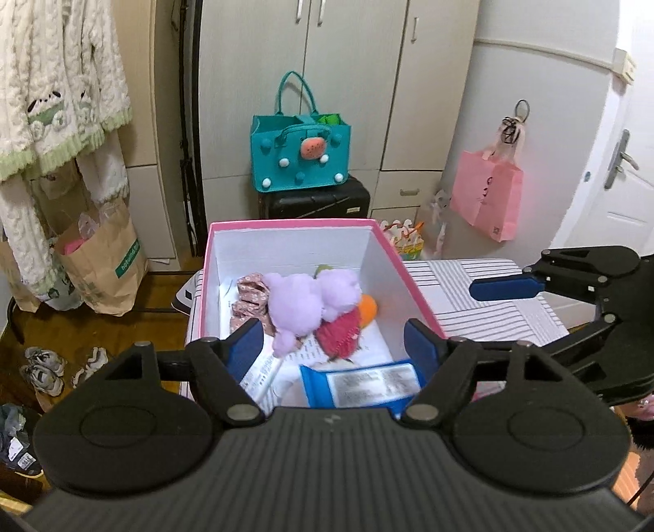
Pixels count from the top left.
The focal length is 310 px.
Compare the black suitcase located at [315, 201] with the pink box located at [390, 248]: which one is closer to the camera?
The pink box is nearer.

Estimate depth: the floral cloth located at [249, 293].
Maybe 34.4 centimeters.

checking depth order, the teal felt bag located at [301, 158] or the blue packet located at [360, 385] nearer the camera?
The blue packet is closer.

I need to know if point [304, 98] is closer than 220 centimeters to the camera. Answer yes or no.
Yes

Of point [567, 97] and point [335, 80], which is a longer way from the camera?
Point [335, 80].

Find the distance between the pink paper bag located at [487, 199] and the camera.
98.6 centimeters.

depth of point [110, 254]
Roughly 81.3 centimeters.

